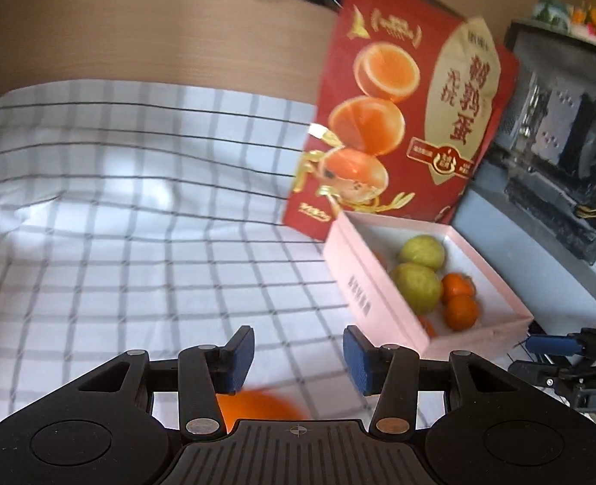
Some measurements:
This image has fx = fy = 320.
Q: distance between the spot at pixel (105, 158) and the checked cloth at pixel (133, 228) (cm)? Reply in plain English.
The distance of the spot at pixel (105, 158) from the checked cloth at pixel (133, 228) is about 8.8cm.
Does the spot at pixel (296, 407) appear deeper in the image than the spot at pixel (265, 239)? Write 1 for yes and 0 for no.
0
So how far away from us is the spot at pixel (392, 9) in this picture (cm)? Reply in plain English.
The picture puts the spot at pixel (392, 9) at a depth of 29.6cm.
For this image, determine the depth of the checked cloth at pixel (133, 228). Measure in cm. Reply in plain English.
Measured from the camera, the checked cloth at pixel (133, 228) is 32.3cm away.
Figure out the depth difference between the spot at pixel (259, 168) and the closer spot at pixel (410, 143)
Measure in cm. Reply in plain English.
The camera's distance to the spot at pixel (259, 168) is greater than its distance to the spot at pixel (410, 143) by 7.5cm.
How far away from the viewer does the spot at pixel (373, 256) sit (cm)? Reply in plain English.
The spot at pixel (373, 256) is at a depth of 30.6cm.
